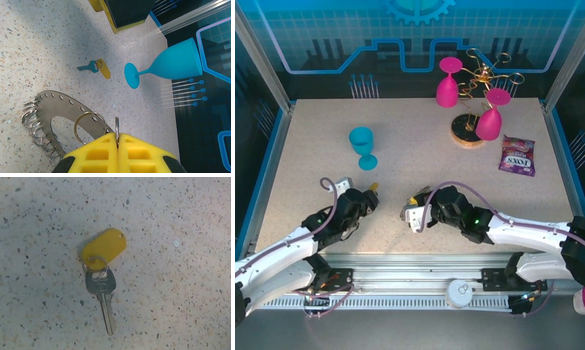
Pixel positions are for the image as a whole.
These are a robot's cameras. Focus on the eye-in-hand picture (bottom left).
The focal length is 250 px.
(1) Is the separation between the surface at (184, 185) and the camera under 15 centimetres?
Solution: No
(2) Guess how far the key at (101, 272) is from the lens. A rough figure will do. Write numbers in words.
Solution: Twenty centimetres
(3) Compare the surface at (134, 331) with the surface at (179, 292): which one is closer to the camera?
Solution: The surface at (134, 331)
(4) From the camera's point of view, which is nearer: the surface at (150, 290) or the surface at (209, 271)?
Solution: The surface at (150, 290)
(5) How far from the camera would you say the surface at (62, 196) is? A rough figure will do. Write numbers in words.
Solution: Twenty centimetres
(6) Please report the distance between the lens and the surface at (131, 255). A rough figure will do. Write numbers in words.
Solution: Twenty-two centimetres
